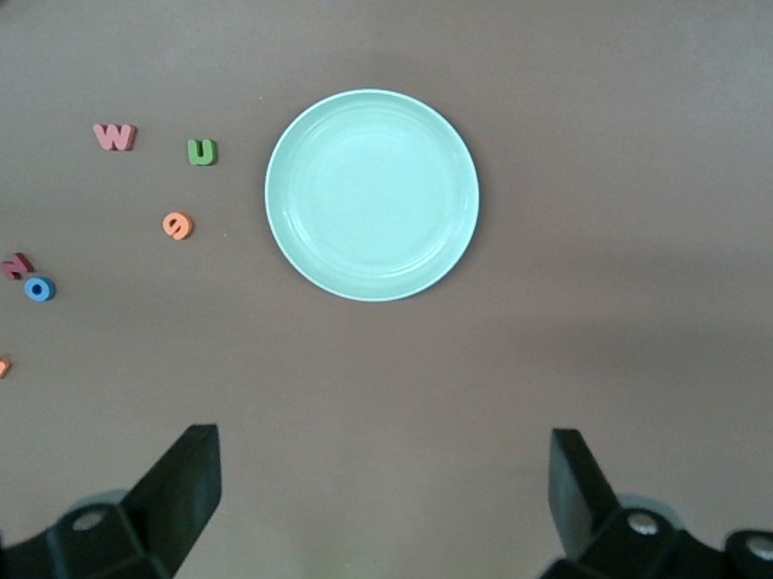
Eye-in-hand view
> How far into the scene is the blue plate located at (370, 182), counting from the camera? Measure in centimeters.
Approx. 54.0 cm
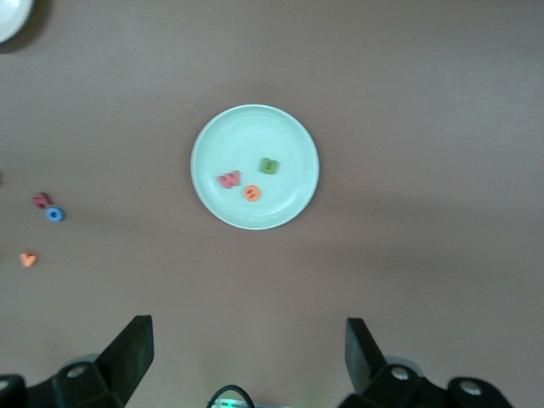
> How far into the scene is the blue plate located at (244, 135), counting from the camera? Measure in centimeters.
Approx. 52.3 cm
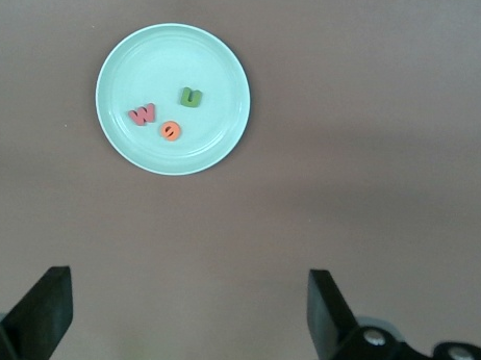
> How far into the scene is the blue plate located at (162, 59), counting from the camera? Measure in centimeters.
Approx. 52.6 cm
